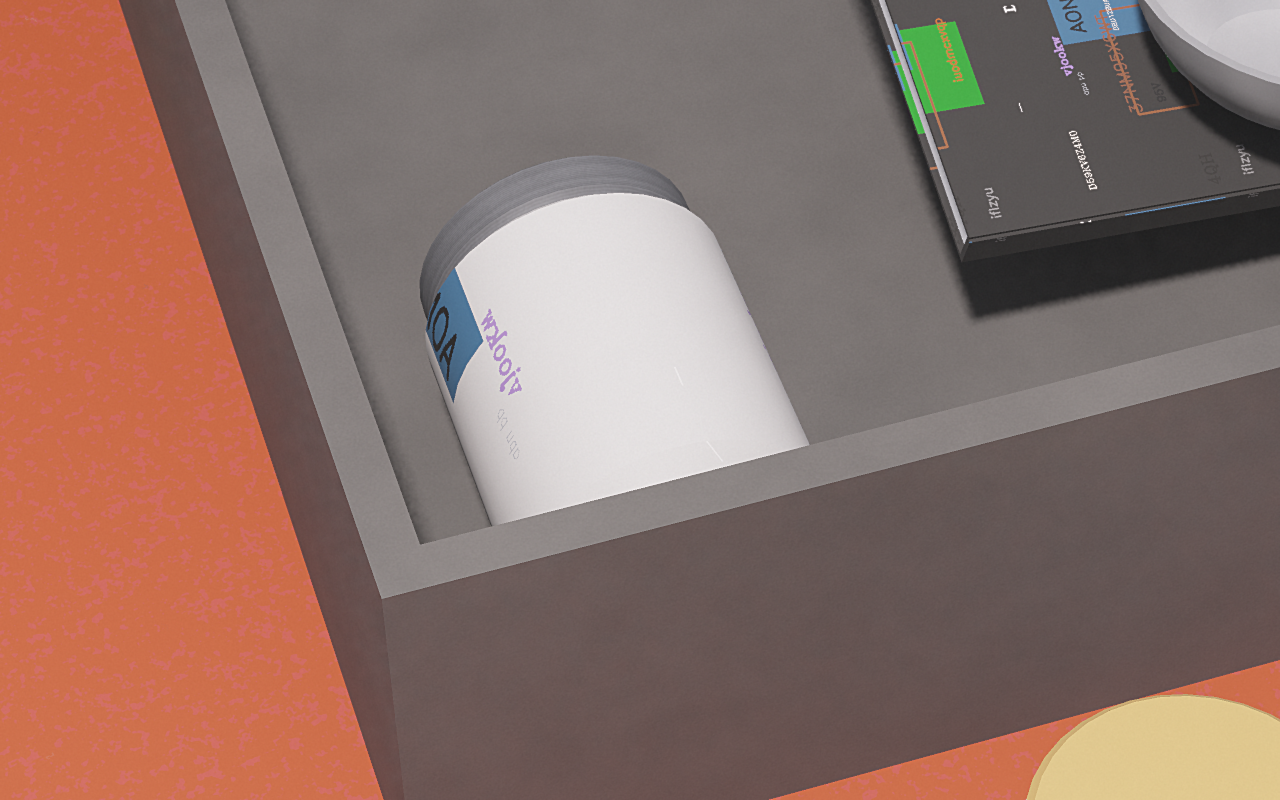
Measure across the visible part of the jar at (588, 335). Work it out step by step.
Actual size ≈ 8.1 cm
Opposite edges: (441, 391), (735, 281)
Apparent size = sqrt((735 - 441)^2 + (391 - 281)^2) = 314 px
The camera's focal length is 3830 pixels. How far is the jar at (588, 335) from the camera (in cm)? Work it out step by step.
Depth = focal length * actual size / apparent size = 3830 * 8.1 / 314 = 98.8 cm
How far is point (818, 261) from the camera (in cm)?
108.5
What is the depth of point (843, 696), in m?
0.944
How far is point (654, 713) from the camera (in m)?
0.925
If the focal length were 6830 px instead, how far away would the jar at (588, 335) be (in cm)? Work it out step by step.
Depth = focal length * actual size / apparent size = 6830 * 8.1 / 314 = 176.2 cm
